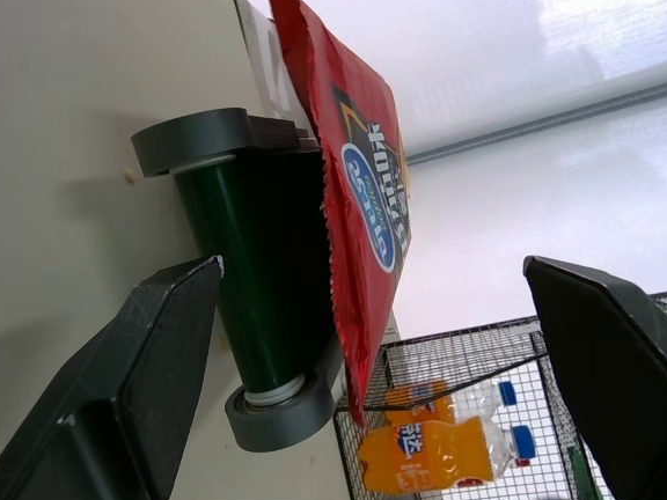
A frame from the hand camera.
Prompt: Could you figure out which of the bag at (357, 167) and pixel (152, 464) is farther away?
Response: the bag at (357, 167)

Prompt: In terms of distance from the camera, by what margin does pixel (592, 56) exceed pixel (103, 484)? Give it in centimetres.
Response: roughly 77.1 cm

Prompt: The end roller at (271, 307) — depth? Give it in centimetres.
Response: roughly 16.4 cm

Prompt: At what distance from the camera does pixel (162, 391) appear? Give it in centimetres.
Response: roughly 7.2 cm

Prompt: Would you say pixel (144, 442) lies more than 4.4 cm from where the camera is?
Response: yes

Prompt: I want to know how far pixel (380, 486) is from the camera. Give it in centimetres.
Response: roughly 42.0 cm

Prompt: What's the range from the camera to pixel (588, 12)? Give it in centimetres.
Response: roughly 81.9 cm

